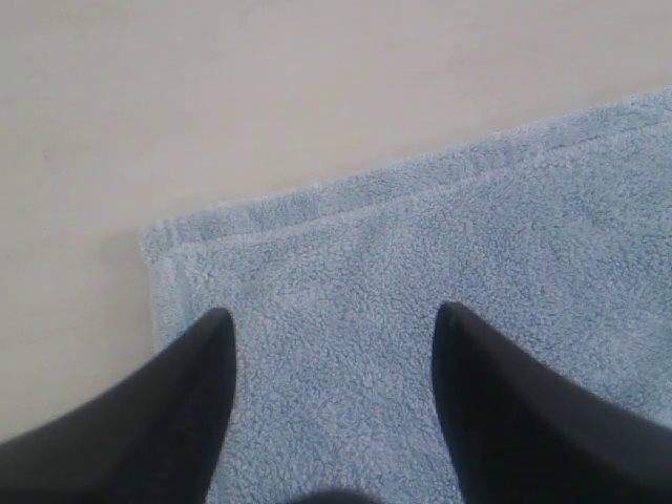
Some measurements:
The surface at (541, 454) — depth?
6.7 cm

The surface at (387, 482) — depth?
22.6 cm

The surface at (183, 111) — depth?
31.5 cm

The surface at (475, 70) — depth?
31.3 cm

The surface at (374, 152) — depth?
29.5 cm

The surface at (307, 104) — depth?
31.2 cm

